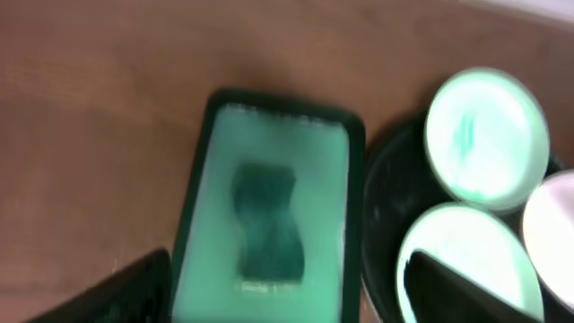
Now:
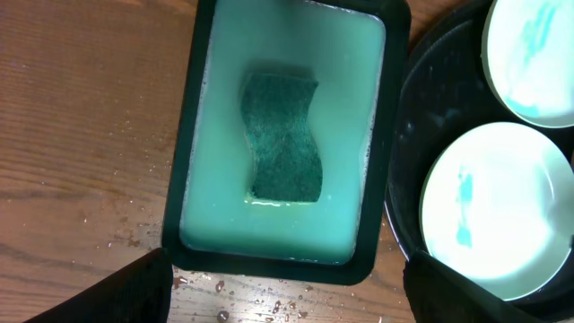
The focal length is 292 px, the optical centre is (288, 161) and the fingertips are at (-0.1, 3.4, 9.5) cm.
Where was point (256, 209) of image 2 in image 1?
[246, 296]
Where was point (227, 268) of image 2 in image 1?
out of view
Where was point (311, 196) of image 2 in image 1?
[296, 280]
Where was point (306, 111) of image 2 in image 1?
[288, 202]
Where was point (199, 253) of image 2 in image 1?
out of view
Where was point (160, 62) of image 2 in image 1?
[166, 166]
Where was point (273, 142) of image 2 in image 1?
[260, 229]
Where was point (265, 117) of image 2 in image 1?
[254, 207]
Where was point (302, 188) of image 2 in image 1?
[287, 273]
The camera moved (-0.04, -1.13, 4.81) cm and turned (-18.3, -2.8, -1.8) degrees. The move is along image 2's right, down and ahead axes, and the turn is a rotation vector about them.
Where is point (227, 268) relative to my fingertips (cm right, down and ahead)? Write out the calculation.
Same point in image 1: out of view, so can't triangulate
Depth ≈ 26.3 cm
Right of the camera = (x - centre x) · depth / focal length = (227 - 288) · 26.3 / 292 = -5.5 cm
Down from the camera = (y - centre y) · depth / focal length = (268 - 161) · 26.3 / 292 = 9.6 cm
Offset = (right, down, depth) - fingertips = (-5.5, 9.6, 26.3) - (-0.1, 3.4, 9.5) = (-5.4, 6.2, 16.8) cm
Between the fingers? no
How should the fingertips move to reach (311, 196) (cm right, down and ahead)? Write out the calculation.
Same point in image 1: (296, 280)
Lens distortion: small
Without the rotation = (296, 280) rotated by (18.3, 2.8, 1.8) degrees = (307, 181)
Parallax in y = 181 - 196 = -15 px
Pixels from centre = 181 - 161 = 20 px
Depth = (focal length · move down - pixels from centre · move ahead) / parallax = (292 · (-1.13) - 20 · 4.81) / (-15) = (-329.96 - 96.2) / (-15) = -426.16 / (-15) = 28.4 cm
Right of the camera = (x - centre x) · depth / focal length = (311 - 288) · 28.4 / 292 = 2.2 cm
Down from the camera = (y - centre y) · depth / focal length = (196 - 161) · 28.4 / 292 = 3.4 cm
Offset = (right, down, depth) - fingertips = (2.2, 3.4, 28.4) - (-0.1, 3.4, 9.5) = (2.3, 0.0, 18.9) cm
Between the fingers? no
